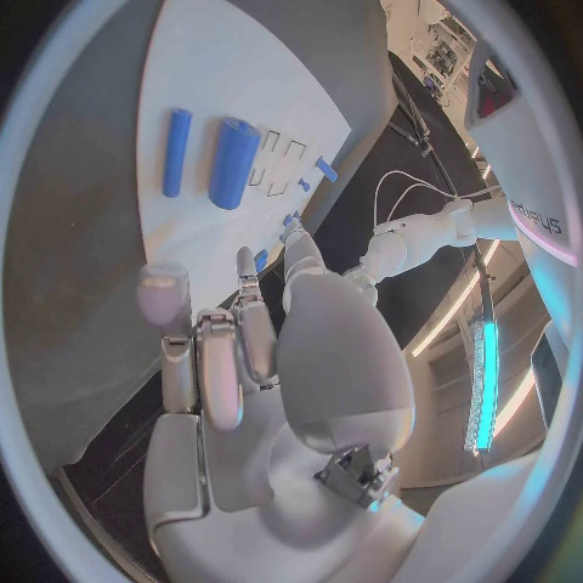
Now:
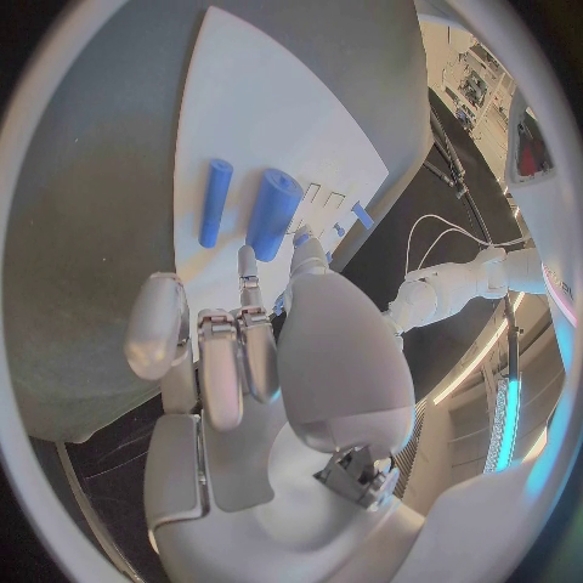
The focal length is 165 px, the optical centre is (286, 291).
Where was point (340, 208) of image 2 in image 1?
[302, 159]
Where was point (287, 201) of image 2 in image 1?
[245, 141]
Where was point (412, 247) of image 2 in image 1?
[379, 200]
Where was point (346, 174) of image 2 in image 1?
[306, 125]
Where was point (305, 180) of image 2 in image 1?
[264, 128]
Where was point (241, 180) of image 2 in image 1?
[201, 129]
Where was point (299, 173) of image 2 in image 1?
[258, 122]
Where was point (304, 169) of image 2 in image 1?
[262, 118]
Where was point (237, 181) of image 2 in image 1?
[197, 130]
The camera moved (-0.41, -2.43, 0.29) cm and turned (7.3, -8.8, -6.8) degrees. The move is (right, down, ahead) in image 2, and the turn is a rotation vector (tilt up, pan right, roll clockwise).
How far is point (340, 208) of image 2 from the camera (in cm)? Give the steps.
Match in image 1: (302, 159)
Lens distortion: too large to triangulate
Depth ≈ 23.6 cm
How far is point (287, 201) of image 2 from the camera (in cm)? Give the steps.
Match in image 1: (245, 141)
Lens distortion: too large to triangulate
Depth ≈ 10.5 cm
